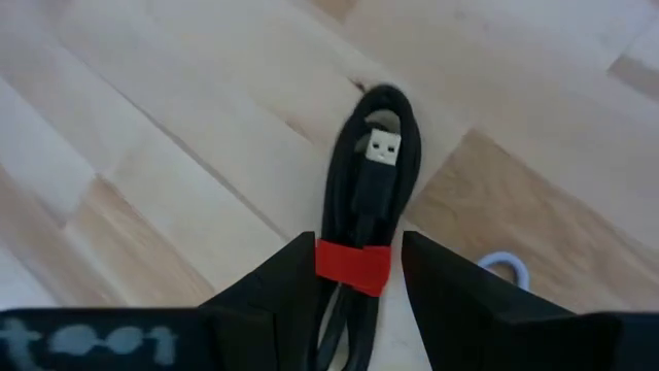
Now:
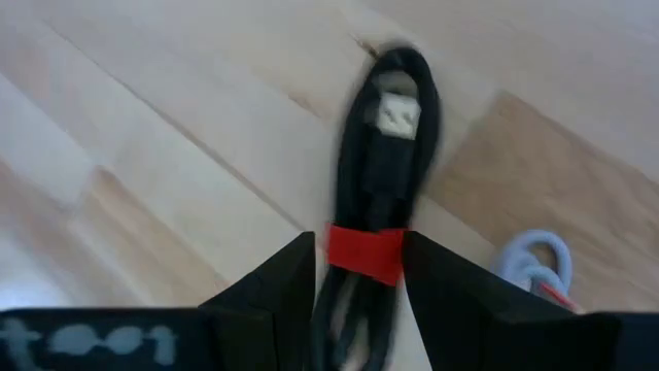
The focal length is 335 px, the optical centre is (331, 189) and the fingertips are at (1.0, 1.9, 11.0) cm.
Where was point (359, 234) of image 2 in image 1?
[345, 249]
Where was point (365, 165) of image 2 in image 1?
[351, 187]
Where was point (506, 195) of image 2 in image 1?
[473, 219]
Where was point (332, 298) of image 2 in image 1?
[320, 308]
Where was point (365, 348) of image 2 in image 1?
[344, 355]
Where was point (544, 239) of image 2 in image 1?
[506, 260]
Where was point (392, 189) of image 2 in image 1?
[376, 210]
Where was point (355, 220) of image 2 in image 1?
[342, 236]
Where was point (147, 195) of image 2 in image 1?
[145, 206]
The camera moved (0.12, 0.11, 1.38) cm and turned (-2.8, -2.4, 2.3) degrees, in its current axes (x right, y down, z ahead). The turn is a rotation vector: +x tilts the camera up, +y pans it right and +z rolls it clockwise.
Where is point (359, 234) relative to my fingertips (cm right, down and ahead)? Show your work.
Same point in image 1: (345, 249)
Lens distortion: small
With the camera's turn undone = (345, 249) rotated by (2.8, 2.4, -2.3) degrees = (361, 231)
Parallax in y = 231 − 234 = -3 px, too small to triangulate
Depth by eye ≈ 11.0 cm
Right of the camera = (x − centre x) × depth / focal length = (359 − 331) × 11.0 / 335 = 0.9 cm
Down from the camera = (y − centre y) × depth / focal length = (234 − 189) × 11.0 / 335 = 1.5 cm
From the fingertips = (right, down, depth) − fingertips = (0.9, 1.5, 11.0) − (1.0, 1.9, 11.0) = (-0.1, -0.4, 0.0) cm
Between the fingers? yes
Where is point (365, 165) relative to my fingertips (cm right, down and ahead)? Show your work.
Same point in image 1: (351, 187)
Lens distortion: small
With the camera's turn undone = (351, 187) rotated by (2.8, 2.4, -2.3) degrees = (365, 169)
Parallax in y = 169 − 165 = 4 px, too small to triangulate
Depth by eye ≈ 11.4 cm
Right of the camera = (x − centre x) × depth / focal length = (365 − 331) × 11.4 / 335 = 1.2 cm
Down from the camera = (y − centre y) × depth / focal length = (165 − 189) × 11.4 / 335 = -0.8 cm
From the fingertips = (right, down, depth) − fingertips = (1.2, -0.8, 11.4) − (1.0, 1.9, 11.0) = (0.2, -2.7, 0.4) cm
Between the fingers? no
